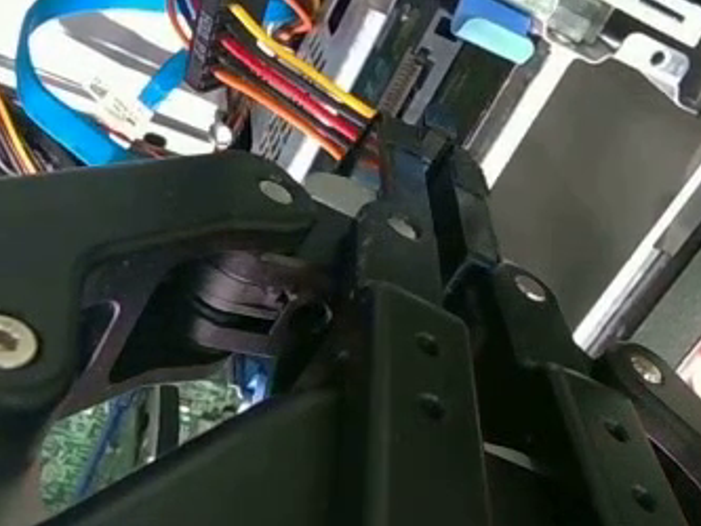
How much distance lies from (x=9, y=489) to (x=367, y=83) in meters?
0.128

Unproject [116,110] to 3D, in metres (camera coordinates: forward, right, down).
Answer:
(0.272, -0.077, -0.050)

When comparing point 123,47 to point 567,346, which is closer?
point 567,346

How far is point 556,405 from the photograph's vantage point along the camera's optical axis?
99mm

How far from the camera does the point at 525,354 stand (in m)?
0.112

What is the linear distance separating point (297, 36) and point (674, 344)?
0.127 m

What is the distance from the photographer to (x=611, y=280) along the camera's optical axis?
200 mm

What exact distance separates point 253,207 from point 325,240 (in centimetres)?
1.5

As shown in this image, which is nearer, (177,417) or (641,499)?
(641,499)

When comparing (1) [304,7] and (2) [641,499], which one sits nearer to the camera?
(2) [641,499]

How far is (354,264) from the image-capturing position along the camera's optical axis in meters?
0.111

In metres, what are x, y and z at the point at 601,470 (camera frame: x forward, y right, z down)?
(0.088, 0.026, 0.022)

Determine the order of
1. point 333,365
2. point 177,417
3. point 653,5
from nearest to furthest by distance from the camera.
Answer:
point 333,365, point 653,5, point 177,417

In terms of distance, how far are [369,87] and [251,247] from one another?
0.085 metres

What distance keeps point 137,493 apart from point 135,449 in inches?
11.53

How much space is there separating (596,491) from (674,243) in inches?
4.81

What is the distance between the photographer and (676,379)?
123 mm

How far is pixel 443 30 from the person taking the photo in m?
0.172

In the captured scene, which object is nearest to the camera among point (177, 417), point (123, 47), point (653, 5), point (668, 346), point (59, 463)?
point (653, 5)

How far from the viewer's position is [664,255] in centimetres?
19.4

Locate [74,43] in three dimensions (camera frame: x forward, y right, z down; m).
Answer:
(0.314, -0.105, -0.084)

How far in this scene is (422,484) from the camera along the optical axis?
75 millimetres

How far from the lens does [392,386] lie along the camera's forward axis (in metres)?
0.085
